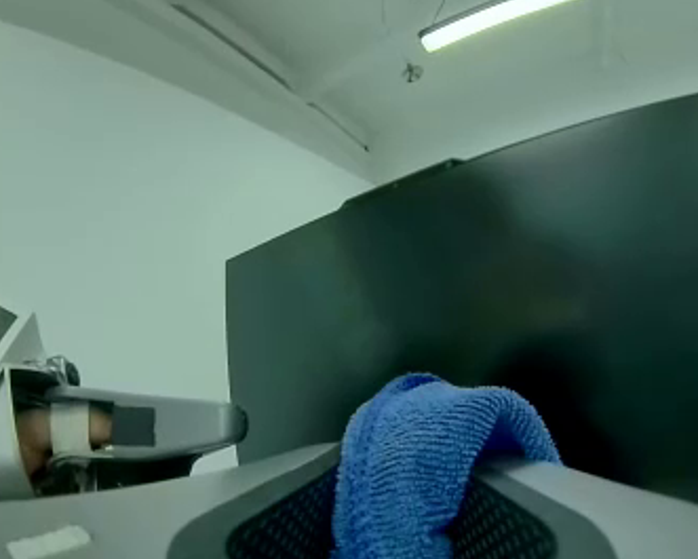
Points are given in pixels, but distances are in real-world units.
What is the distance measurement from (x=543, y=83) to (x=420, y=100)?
4.231 ft

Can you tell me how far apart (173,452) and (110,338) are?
1.27 meters

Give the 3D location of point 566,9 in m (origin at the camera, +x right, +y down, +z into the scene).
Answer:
(1.740, -2.367, 1.847)

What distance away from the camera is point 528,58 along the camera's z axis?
2420 millimetres

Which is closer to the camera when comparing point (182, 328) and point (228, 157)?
point (182, 328)

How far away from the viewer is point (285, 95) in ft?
8.82

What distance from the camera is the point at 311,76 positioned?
8.747 ft

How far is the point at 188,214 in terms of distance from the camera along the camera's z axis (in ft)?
5.04

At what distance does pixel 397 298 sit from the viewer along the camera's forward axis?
266 mm

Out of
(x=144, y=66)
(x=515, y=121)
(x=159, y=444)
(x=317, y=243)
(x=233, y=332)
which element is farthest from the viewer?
(x=515, y=121)

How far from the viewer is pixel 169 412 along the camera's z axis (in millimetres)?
147

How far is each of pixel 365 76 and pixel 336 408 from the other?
3.29 metres

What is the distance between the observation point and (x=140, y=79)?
56.41 inches

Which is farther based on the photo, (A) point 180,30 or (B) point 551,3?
(A) point 180,30

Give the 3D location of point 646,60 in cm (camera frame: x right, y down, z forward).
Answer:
(274.8, -219.5, 189.6)

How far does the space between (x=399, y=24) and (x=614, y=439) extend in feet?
9.73

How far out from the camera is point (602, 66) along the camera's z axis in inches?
85.51

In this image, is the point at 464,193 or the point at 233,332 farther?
the point at 233,332

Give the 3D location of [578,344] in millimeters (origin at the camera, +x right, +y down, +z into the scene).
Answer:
(152, 44, 176)

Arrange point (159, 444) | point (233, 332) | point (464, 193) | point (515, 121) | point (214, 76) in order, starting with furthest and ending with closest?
point (515, 121) > point (214, 76) > point (233, 332) > point (464, 193) > point (159, 444)

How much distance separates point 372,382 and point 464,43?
3225 millimetres

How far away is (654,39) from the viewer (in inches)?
70.16

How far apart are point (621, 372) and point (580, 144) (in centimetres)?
16.7
